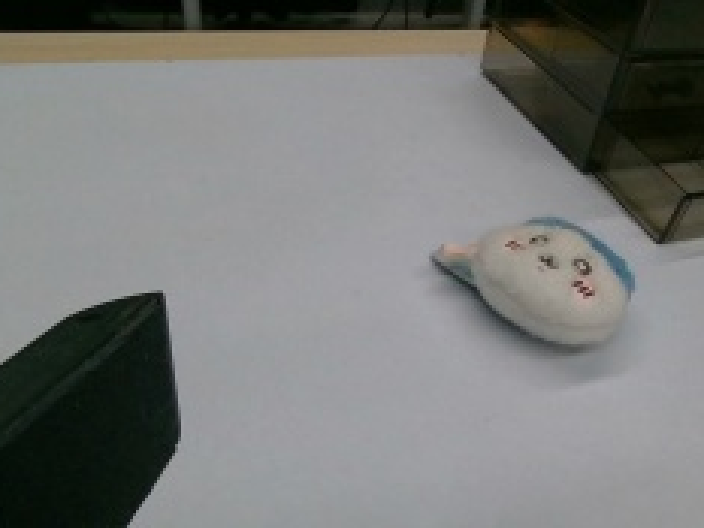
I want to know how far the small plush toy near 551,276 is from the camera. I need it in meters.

Close to 0.250 m.

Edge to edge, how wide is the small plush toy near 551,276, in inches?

About 2.5 in, judging by the image.

